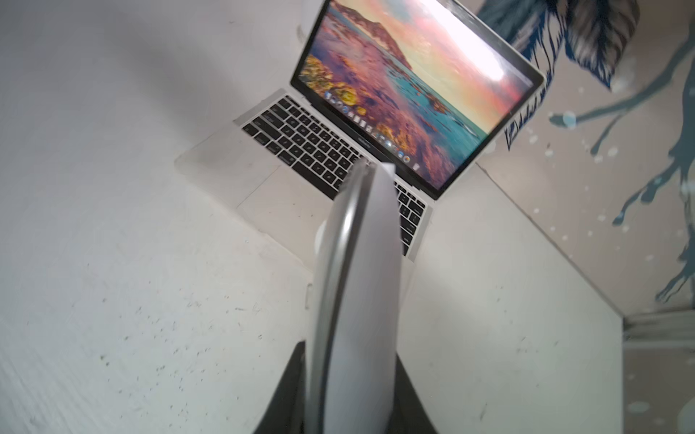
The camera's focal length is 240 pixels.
Question: Camera distance of pixel (307, 190)?
1. 13.0 inches
2. 53.2 inches
3. 107.5 inches
4. 26.3 inches
Answer: 1

Question: Is pixel (375, 108) nearer to the point the photo was taken from than pixel (578, 321)?
1. No
2. Yes
Answer: 2

Question: From the camera's viewpoint, is pixel (526, 223) closer in than pixel (71, 387)?
1. Yes
2. No
Answer: 2

Question: distance from camera to pixel (223, 19)?
1. 16.1 inches
2. 10.9 inches
3. 23.6 inches
4. 7.4 inches
Answer: 1

Question: What distance is pixel (122, 119) from the camera at?
1. 2.7 inches
2. 10.8 inches
3. 5.4 inches
4. 21.6 inches
Answer: 2

